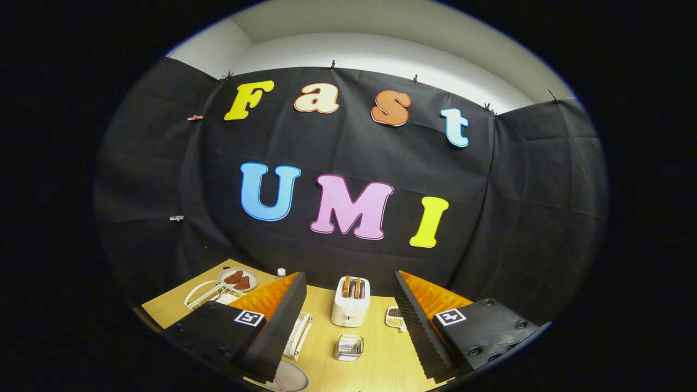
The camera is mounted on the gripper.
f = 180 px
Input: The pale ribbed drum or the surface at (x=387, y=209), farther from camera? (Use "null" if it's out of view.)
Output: null
